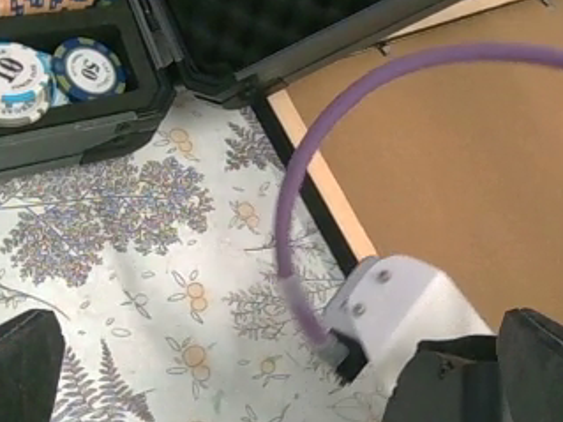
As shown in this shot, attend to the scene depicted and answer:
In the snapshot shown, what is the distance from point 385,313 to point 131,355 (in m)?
0.15

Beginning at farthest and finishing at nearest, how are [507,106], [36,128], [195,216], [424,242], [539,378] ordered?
[507,106], [424,242], [195,216], [36,128], [539,378]

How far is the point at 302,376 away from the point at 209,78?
0.17 metres

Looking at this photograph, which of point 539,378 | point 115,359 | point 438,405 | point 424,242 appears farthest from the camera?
point 424,242

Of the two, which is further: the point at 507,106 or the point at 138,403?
the point at 507,106

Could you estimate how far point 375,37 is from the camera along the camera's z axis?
415mm

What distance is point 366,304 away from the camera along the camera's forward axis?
32.8 centimetres

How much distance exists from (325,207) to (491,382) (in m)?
0.25

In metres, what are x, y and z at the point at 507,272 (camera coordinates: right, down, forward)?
(0.152, 0.042, 0.507)

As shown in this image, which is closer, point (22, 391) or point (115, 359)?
point (22, 391)

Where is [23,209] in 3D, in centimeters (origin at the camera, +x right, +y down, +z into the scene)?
(-13.6, -0.1, 40.3)

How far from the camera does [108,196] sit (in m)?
0.42

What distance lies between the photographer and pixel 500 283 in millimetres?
501

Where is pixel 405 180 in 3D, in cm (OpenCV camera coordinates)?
(8.3, -2.0, 50.7)

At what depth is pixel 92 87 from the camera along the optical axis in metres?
0.40

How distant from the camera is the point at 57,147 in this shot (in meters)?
0.39

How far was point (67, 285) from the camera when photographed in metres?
0.40

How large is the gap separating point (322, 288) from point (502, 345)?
1.018 ft

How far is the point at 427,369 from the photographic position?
239mm

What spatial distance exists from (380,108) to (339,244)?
0.11 meters

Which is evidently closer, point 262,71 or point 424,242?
point 262,71

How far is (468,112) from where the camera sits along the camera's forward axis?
55.2 centimetres
